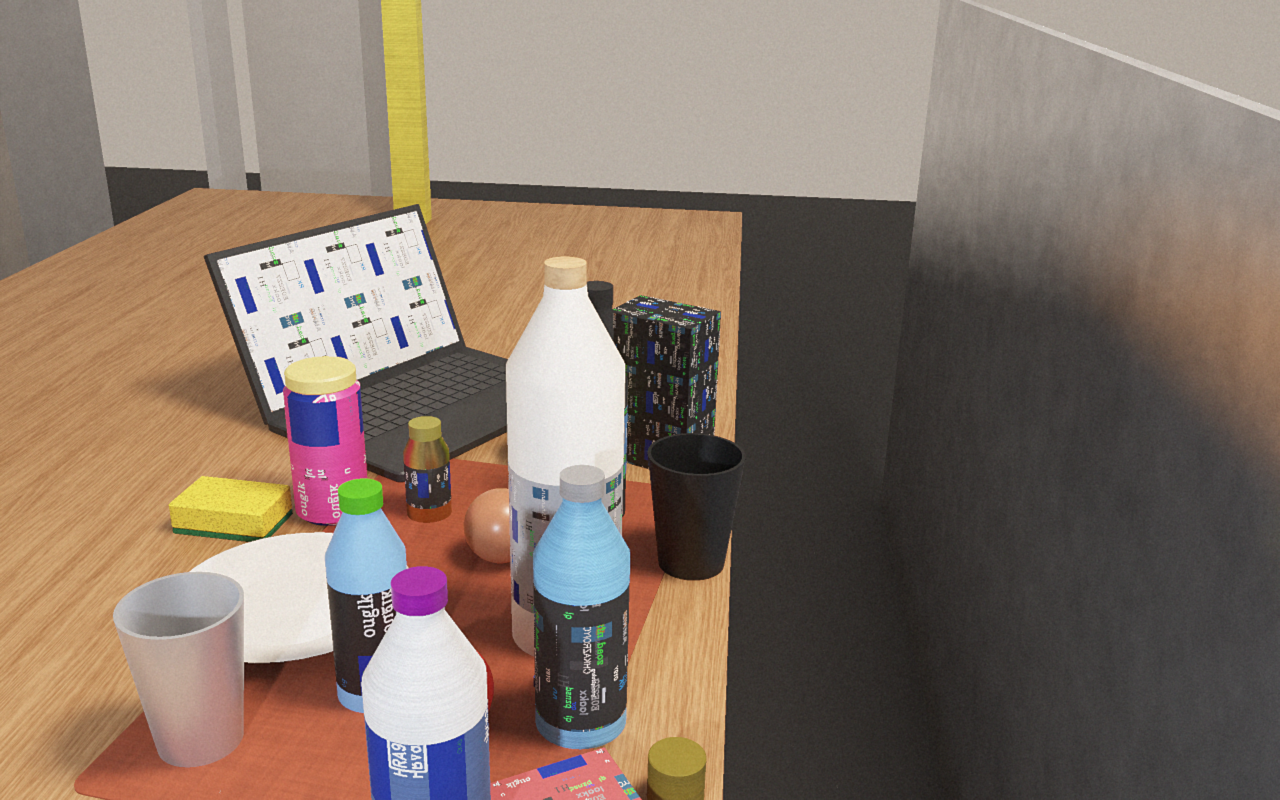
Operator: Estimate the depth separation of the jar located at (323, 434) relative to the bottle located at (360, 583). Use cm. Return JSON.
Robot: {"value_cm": 25.2}
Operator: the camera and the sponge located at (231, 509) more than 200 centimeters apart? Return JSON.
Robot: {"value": false}
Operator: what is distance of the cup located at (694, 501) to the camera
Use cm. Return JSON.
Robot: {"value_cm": 96.6}
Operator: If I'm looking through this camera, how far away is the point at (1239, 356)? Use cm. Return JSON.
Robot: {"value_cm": 79.7}
